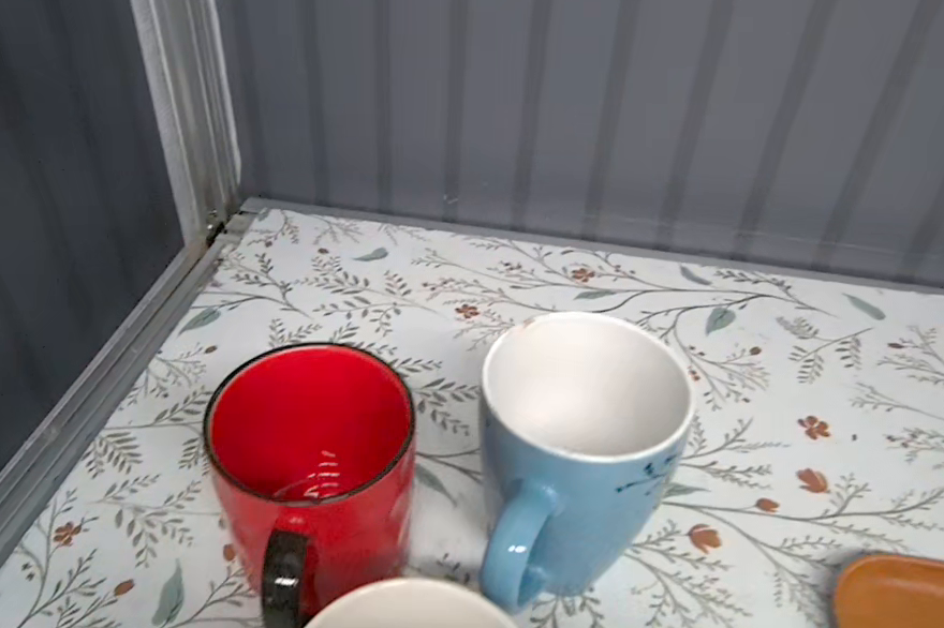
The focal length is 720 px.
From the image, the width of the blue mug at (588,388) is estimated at 7.0 cm.
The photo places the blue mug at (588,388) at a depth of 32.6 cm.
